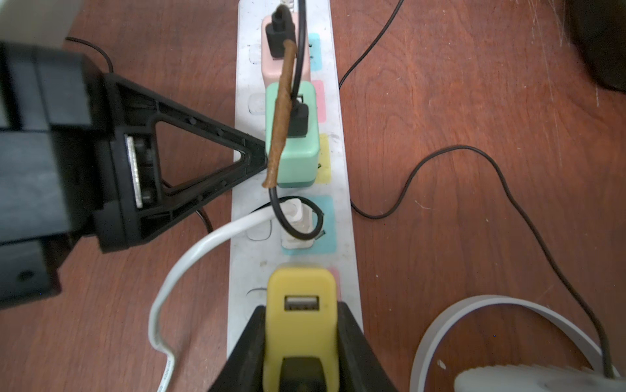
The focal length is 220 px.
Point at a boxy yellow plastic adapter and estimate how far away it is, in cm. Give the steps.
Pixel: (301, 361)
Edge pixels: (265, 329), (336, 329)
Size in pixels = 336 - 265 = 71 px
Real size ≈ 2.4 cm
Distance = focal length * real size / size in pixels = 220 * 2.4 / 71 = 7.4 cm
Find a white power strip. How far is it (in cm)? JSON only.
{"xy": [257, 252], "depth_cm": 15.6}
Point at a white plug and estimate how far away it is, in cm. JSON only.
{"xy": [298, 214], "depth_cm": 12.1}
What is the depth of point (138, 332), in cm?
14.8
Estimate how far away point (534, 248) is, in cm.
16.0
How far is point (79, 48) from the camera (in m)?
0.213
